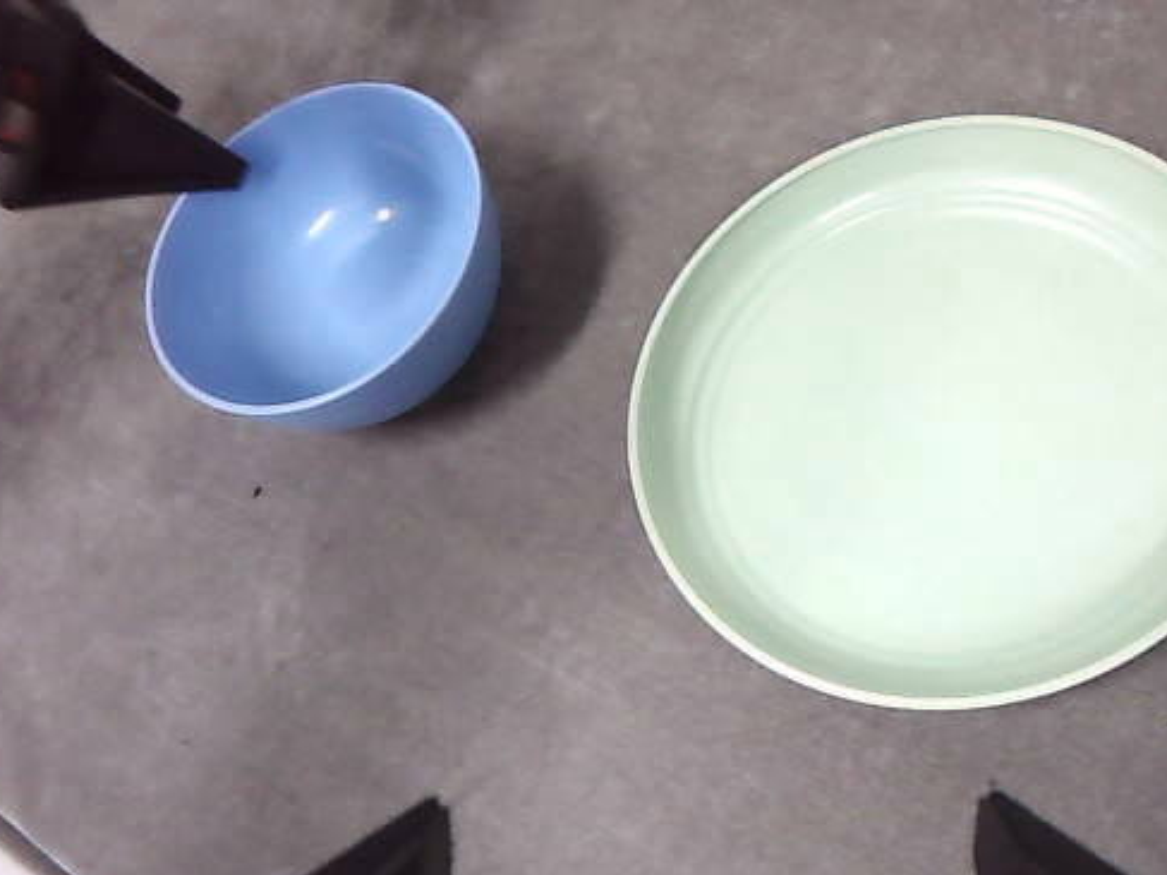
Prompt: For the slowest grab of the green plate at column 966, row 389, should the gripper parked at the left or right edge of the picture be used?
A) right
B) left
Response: B) left

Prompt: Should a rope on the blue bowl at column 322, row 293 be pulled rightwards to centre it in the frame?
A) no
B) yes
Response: B) yes

